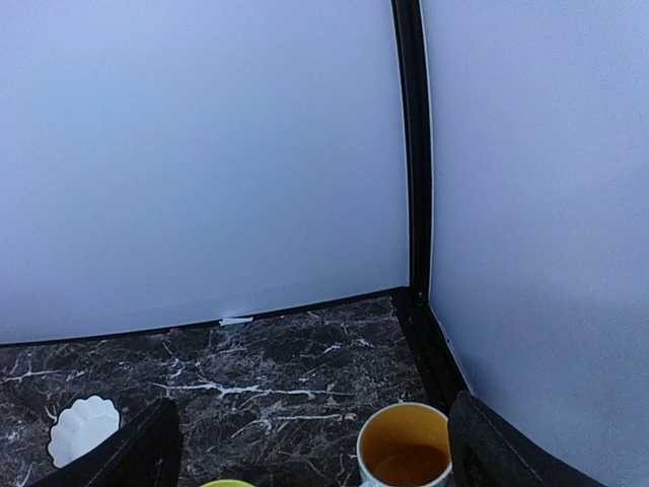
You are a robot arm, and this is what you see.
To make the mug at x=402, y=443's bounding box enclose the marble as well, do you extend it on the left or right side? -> left
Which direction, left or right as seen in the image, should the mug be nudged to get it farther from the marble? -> right
